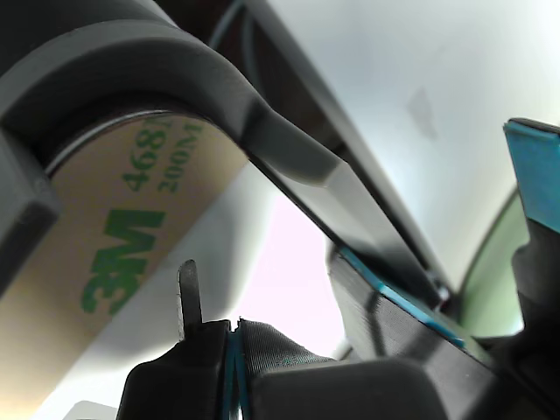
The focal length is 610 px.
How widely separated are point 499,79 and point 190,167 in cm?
32.1

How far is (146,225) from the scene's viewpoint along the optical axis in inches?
4.09

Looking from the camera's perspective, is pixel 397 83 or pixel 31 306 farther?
pixel 397 83

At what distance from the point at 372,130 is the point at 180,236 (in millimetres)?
216

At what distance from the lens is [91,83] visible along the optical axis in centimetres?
8.8

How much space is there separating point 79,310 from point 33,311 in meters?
0.010

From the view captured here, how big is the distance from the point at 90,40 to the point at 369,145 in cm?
24.5

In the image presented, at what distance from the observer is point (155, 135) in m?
0.093

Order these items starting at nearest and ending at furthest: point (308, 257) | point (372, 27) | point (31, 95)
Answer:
point (31, 95) → point (308, 257) → point (372, 27)

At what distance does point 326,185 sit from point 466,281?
18.38 inches

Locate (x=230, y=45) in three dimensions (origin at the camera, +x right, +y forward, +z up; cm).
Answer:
(-2.3, 22.4, 6.9)

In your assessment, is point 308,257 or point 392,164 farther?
point 392,164

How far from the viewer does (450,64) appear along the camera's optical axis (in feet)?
1.060

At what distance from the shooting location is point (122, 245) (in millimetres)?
102

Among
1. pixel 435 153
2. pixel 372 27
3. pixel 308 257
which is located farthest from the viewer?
pixel 435 153

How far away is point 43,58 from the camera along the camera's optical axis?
0.084 m

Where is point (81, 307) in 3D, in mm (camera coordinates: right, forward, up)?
(-38, 103, -15)

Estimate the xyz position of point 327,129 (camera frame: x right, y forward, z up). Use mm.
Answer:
(18, 290, 45)

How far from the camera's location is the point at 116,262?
0.104 m

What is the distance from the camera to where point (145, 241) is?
0.106 meters

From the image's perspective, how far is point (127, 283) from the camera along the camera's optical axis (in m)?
0.109

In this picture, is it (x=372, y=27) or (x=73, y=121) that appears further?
(x=372, y=27)
